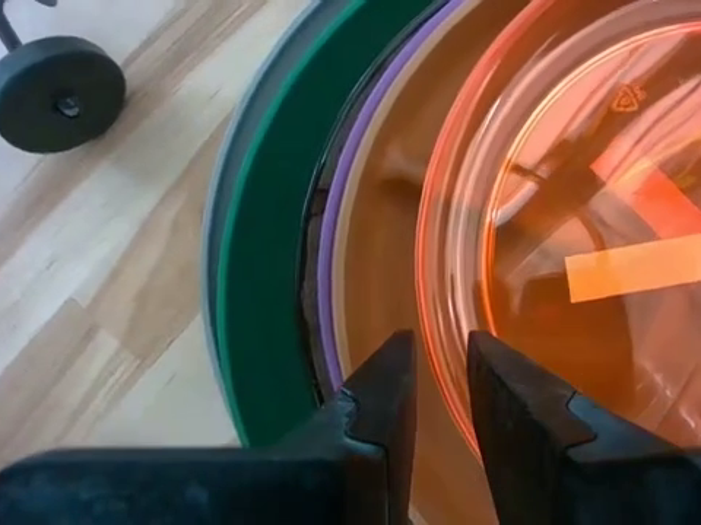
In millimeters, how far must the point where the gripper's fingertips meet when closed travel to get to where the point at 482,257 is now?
26

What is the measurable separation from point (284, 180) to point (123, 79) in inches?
3.30

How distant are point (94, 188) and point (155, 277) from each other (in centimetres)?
4.2

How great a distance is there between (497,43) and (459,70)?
1.1 cm

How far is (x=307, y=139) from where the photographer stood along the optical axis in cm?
14.5

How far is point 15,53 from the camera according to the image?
152mm

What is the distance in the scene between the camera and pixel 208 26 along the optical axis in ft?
0.616

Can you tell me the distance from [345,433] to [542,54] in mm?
102

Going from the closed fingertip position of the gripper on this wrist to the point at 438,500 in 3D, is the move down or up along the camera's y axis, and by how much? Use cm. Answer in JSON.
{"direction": "down", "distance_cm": 4.0}

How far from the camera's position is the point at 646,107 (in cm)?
11.3

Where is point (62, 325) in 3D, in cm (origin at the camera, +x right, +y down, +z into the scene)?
(-11.6, 2.6, 20.4)

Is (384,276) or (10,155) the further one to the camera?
(10,155)

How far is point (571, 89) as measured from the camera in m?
0.114

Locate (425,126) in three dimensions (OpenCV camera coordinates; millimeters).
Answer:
(19, -34, 118)

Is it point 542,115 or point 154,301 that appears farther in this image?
point 154,301

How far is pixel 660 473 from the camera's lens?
0.123 ft

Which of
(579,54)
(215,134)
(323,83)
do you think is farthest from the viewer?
(215,134)

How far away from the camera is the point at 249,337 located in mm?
151

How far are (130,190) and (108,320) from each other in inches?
2.10

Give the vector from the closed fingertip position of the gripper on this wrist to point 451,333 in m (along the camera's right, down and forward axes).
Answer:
(0.004, -0.002, 0.009)

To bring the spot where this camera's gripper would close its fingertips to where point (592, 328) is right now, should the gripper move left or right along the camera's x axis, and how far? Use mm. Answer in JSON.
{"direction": "right", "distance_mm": 41}

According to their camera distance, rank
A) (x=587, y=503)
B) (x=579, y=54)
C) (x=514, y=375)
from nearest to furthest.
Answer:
(x=587, y=503) → (x=514, y=375) → (x=579, y=54)

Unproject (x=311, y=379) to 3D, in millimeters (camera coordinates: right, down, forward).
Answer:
(-12, 37, 150)

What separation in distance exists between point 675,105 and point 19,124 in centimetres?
19.6

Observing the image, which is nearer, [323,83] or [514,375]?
[514,375]

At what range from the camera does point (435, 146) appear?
4.61 inches

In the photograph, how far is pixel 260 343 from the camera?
15.1 centimetres
